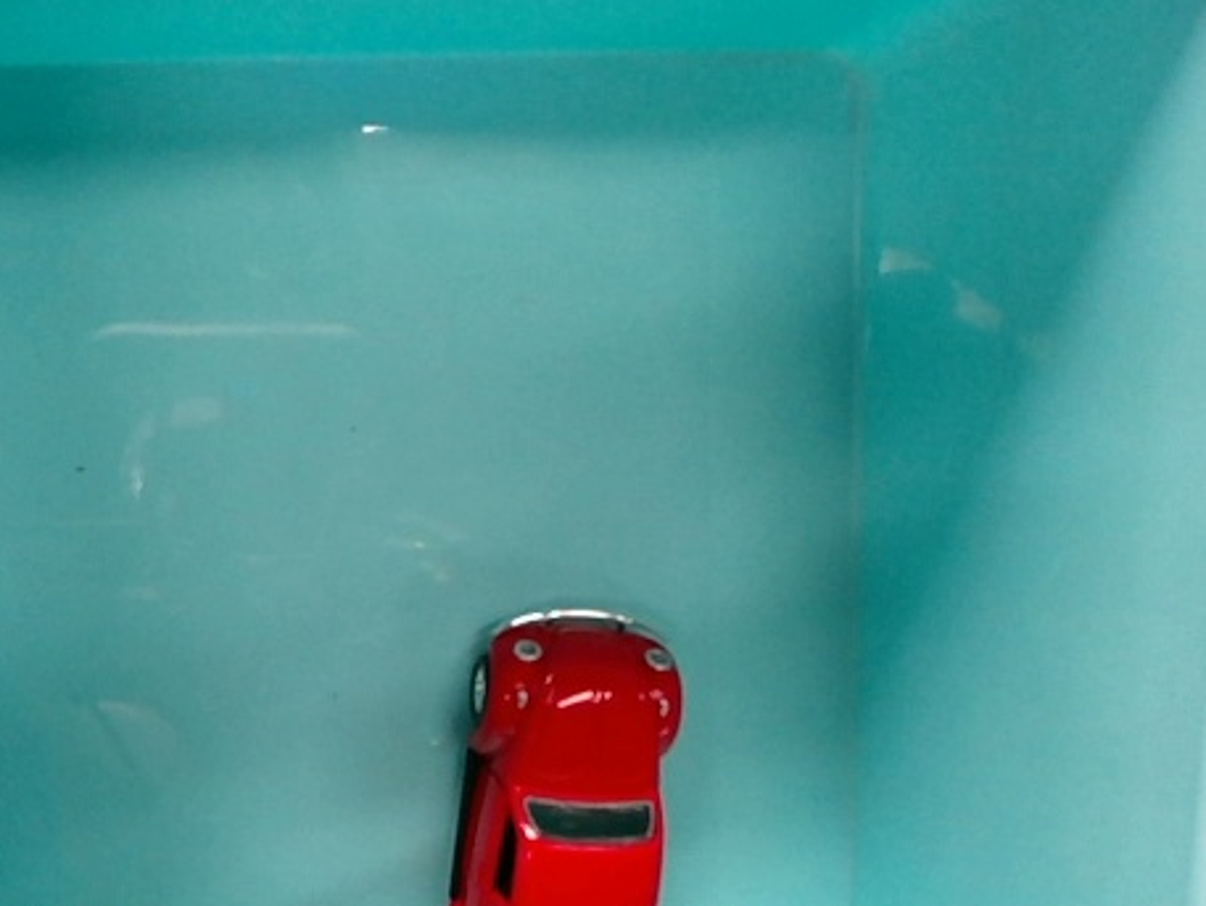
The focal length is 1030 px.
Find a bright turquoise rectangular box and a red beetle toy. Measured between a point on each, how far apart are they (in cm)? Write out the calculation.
Bright turquoise rectangular box: at (159, 328), depth ≈ 21.3 cm
Red beetle toy: at (576, 703), depth ≈ 21.9 cm
Difference in the image plane ≈ 11.8 cm
Depth difference = 21.9 − 21.3 = 0.6 cm
Distance = √(difference in the image plane² + depth difference²) = √(11.8² + 0.6²) = 11.8 cm
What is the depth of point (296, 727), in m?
0.24
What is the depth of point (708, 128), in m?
0.22
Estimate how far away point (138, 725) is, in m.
0.23
